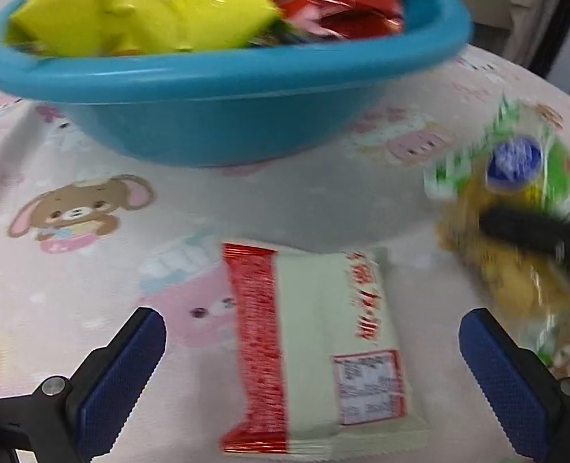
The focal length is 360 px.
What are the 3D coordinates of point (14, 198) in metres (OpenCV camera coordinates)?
(-0.180, -0.018, 0.185)

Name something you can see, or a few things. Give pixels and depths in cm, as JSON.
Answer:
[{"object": "white-and-red pack", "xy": [325, 350], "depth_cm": 12.2}]

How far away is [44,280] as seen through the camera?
0.516ft

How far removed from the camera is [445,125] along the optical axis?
0.842ft

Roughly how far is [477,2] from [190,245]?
180.3 centimetres

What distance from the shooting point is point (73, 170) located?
20.2 cm

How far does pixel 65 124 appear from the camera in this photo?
22.8cm

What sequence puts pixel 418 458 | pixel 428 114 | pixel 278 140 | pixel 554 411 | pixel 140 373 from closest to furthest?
pixel 554 411
pixel 140 373
pixel 418 458
pixel 278 140
pixel 428 114

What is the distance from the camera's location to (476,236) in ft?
0.47

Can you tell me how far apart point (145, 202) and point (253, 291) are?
94 millimetres

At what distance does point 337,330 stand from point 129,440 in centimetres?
9.9

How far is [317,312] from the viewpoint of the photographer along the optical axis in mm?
131

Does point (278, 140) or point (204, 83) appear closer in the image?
point (204, 83)

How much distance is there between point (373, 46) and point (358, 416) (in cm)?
13.5

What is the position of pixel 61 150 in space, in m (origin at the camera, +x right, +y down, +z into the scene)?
(-0.160, -0.054, 0.212)

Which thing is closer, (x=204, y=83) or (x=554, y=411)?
(x=554, y=411)

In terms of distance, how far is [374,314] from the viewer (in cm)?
13.1

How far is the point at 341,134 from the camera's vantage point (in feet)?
0.77
